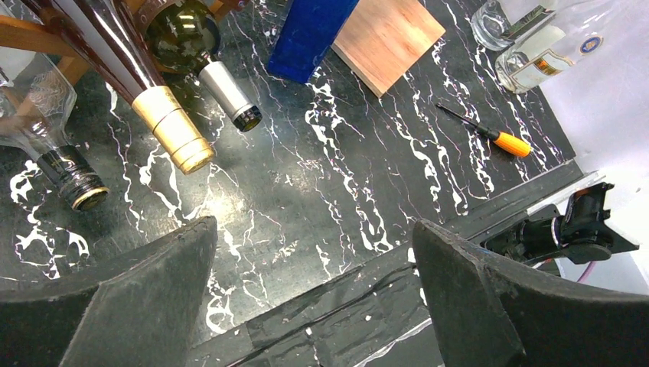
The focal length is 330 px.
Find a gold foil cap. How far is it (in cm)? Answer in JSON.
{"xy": [156, 106], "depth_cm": 23.4}
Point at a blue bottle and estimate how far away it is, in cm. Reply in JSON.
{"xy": [316, 17], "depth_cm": 35.0}
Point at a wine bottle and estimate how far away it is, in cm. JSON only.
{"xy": [37, 92], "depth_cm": 26.1}
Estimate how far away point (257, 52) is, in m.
0.45
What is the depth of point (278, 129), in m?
0.43
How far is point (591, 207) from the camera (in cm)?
41.7
